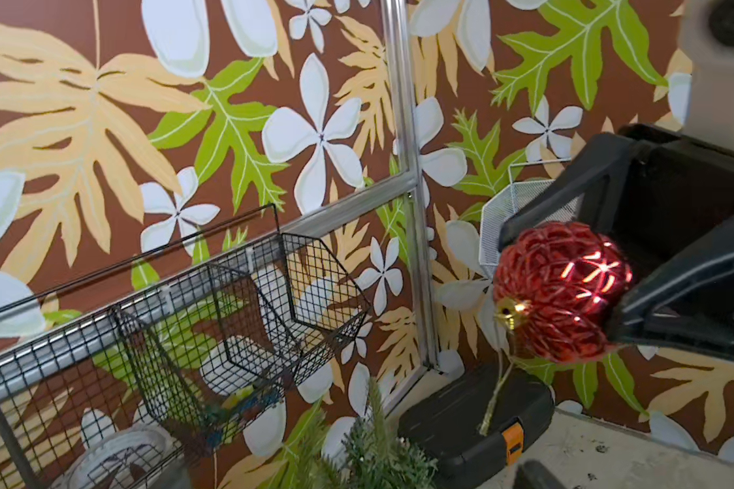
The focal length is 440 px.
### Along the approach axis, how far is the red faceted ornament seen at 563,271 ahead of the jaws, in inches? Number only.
3.1

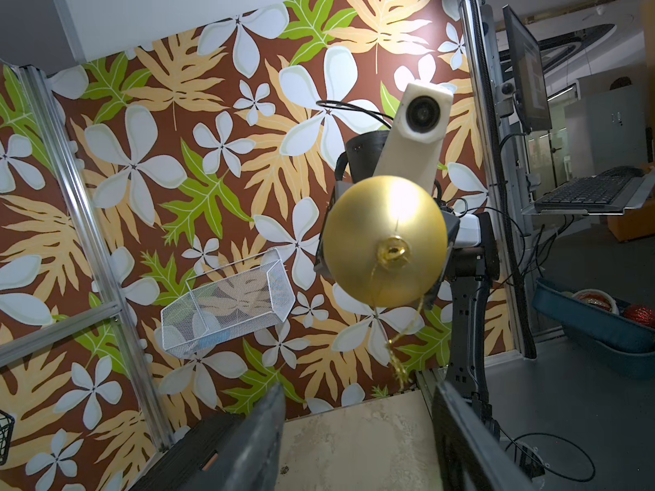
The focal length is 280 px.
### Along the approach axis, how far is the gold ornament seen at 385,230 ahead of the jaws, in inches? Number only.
1.4

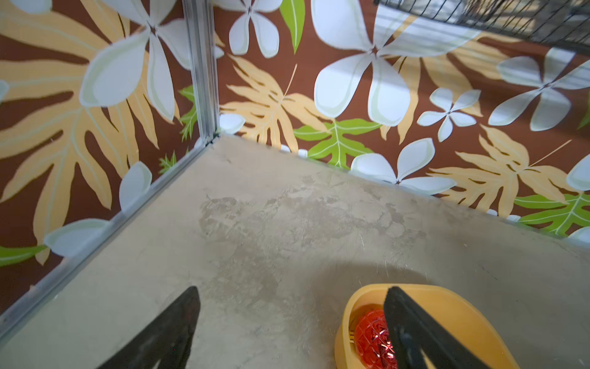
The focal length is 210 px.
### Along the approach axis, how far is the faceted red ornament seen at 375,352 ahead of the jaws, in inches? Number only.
1.7

